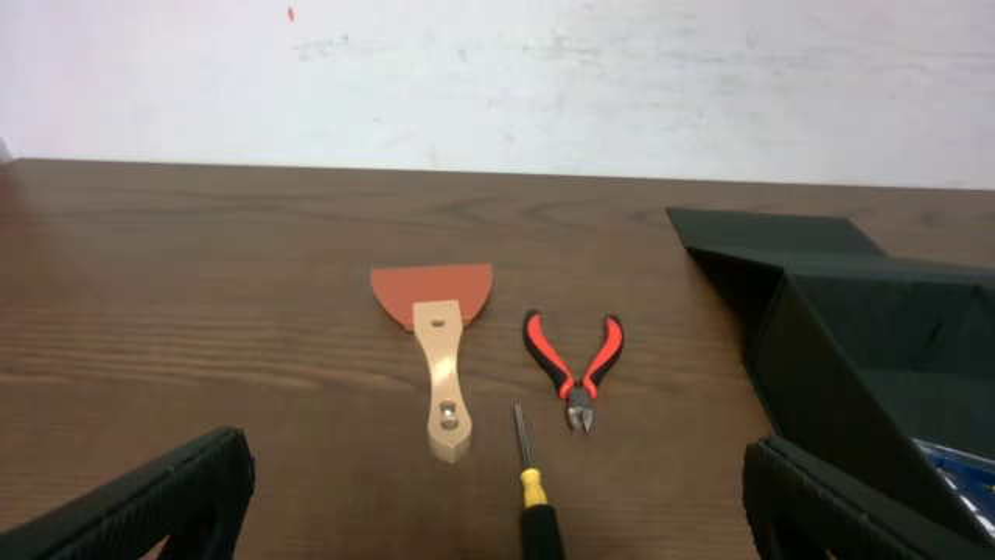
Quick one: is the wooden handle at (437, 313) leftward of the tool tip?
yes
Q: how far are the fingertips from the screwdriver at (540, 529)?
16.8 centimetres
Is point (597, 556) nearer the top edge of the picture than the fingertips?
no
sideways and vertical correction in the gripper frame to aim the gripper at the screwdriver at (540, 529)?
1.9 centimetres to the right, 13.9 centimetres down
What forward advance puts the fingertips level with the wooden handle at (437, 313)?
24.8 centimetres
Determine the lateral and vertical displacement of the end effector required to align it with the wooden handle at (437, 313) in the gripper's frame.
4.6 centimetres to the left, 11.0 centimetres down
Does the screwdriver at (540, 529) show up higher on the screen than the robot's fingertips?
no
